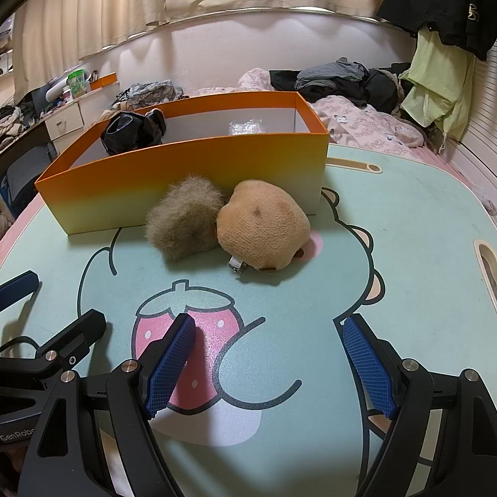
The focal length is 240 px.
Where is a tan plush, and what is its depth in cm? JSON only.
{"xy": [261, 226], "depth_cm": 12.3}
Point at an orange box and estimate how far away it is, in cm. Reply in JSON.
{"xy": [89, 190], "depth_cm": 13.4}
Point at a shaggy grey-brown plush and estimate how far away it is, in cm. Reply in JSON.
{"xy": [181, 225], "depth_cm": 12.5}
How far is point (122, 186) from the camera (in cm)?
13.8
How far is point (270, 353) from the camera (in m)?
0.111
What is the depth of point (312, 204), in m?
0.168
